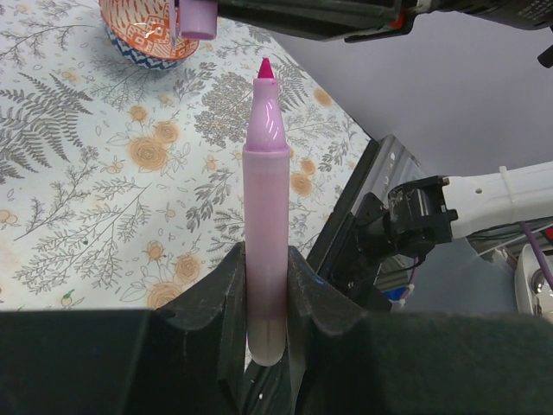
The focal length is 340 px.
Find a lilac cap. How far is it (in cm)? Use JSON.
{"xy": [196, 13], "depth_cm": 12.6}
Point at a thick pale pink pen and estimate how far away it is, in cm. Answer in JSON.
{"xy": [265, 156], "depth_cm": 9.8}
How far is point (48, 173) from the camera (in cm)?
32.5
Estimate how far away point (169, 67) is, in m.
0.411
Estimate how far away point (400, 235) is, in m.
0.423
